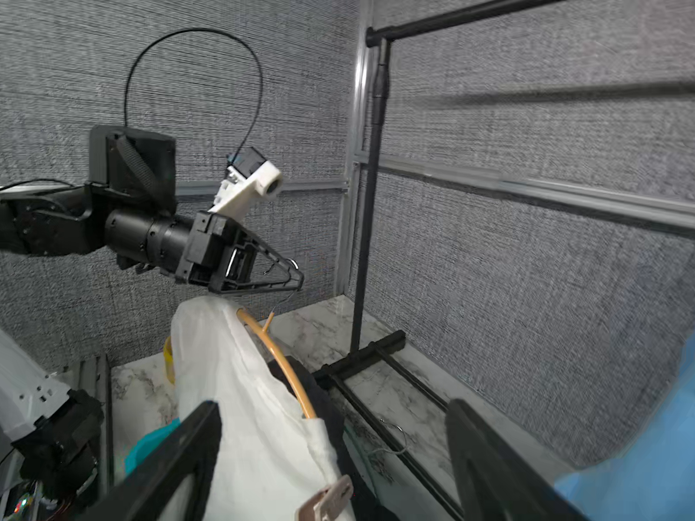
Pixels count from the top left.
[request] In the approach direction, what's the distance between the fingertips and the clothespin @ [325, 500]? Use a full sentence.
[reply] The clothespin @ [325, 500] lies ahead of the gripper tips, along the gripper axis, by 4.3 cm.
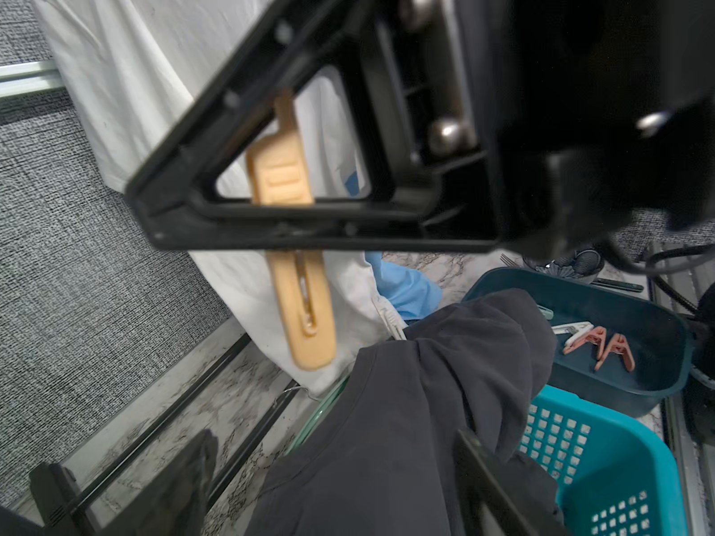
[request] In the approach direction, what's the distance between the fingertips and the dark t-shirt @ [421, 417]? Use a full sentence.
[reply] The dark t-shirt @ [421, 417] lies ahead of the gripper tips, along the gripper axis, by 13.9 cm.
